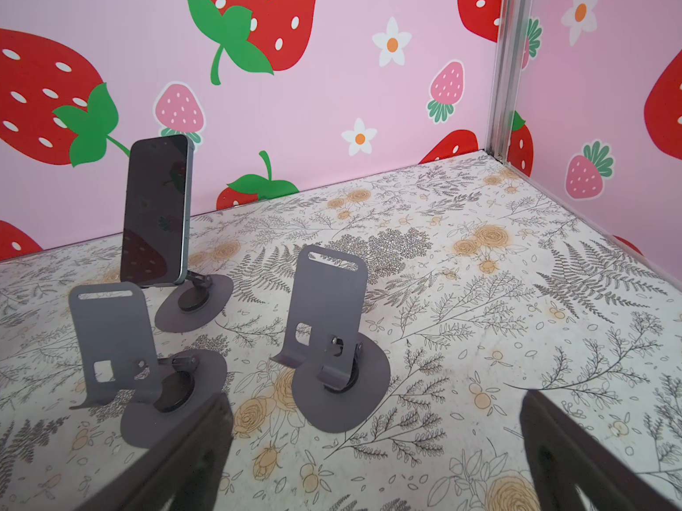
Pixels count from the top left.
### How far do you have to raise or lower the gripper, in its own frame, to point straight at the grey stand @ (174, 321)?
Down 13.9 cm

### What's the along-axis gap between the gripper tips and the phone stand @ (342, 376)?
~8.3 cm

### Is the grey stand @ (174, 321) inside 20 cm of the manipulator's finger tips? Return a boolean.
False

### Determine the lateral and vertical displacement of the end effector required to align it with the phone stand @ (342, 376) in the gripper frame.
Left 2.2 cm, down 8.5 cm

